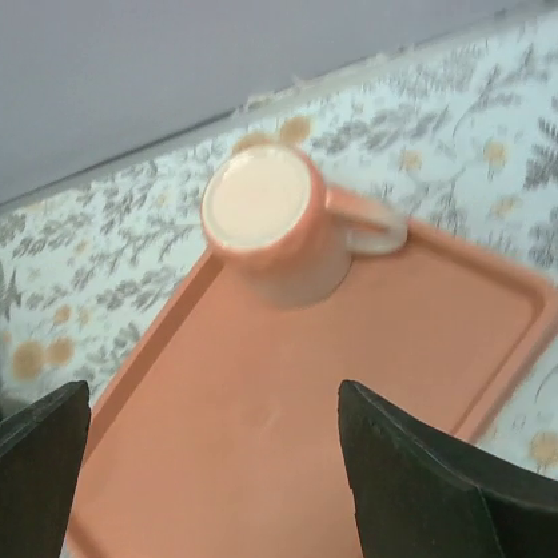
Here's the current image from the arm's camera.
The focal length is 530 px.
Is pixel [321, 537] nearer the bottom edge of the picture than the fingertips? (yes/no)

yes

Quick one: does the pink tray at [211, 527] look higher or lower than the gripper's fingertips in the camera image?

lower

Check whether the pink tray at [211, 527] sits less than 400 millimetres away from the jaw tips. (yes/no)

yes

